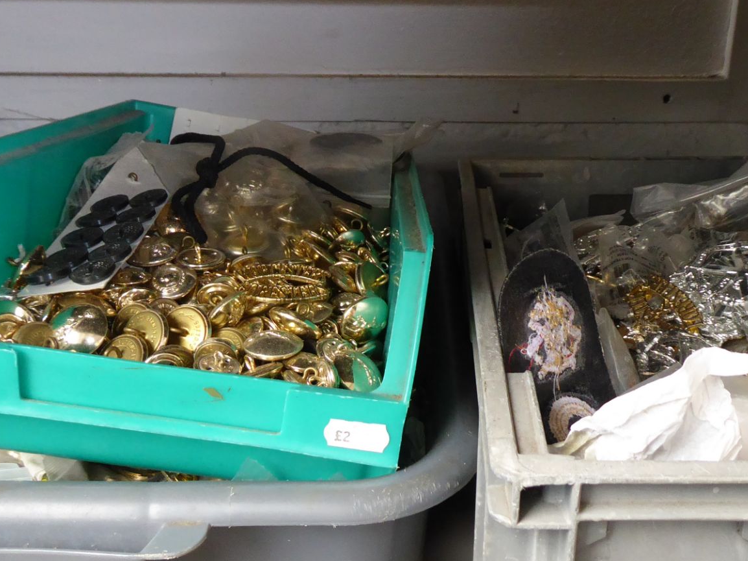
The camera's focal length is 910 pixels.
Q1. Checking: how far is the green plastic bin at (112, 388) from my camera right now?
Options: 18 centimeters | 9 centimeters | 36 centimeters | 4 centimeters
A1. 36 centimeters

